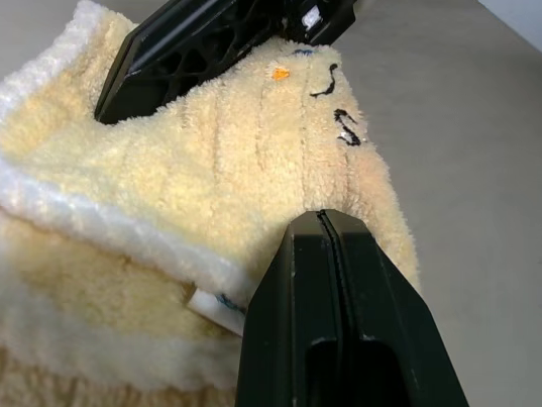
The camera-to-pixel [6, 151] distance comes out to 0.088 m.
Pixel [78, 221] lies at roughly 0.077 m from the camera.
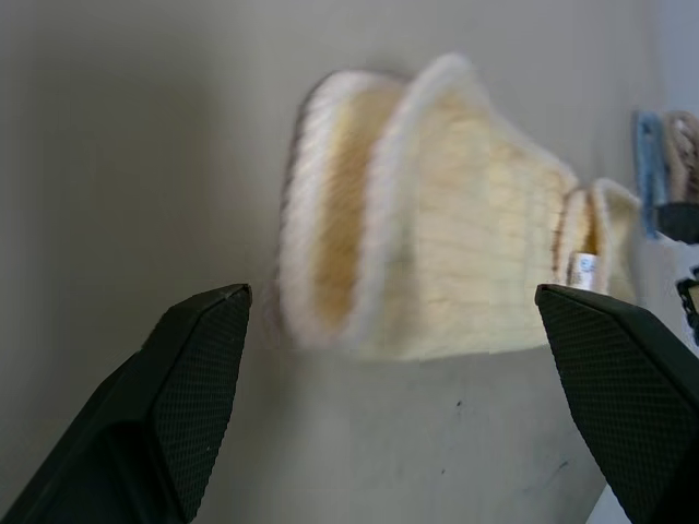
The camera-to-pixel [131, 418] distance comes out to 0.056 m.
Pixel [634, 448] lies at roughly 0.068 m from the camera.
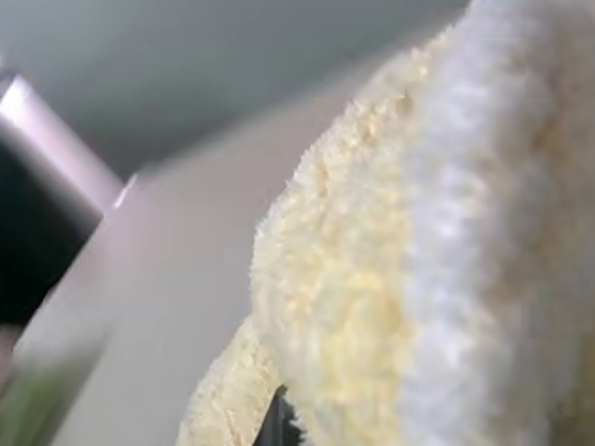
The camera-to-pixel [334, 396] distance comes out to 0.060 m.
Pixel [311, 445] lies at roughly 0.062 m from the camera.
